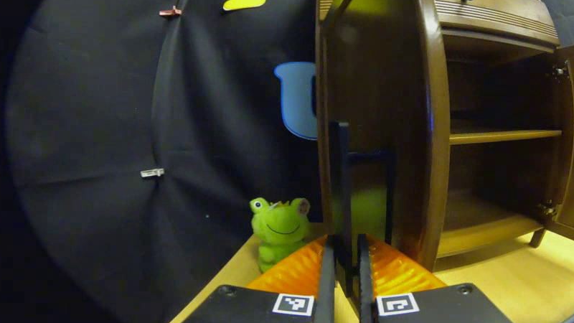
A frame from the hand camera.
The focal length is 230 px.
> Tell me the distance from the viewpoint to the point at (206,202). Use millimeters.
916 mm, roughly.
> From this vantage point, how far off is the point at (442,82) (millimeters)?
It's 83 mm away.
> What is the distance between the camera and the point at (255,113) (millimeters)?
Its depth is about 814 mm.
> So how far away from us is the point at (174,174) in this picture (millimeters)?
About 859 mm from the camera.
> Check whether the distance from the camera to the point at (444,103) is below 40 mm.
No
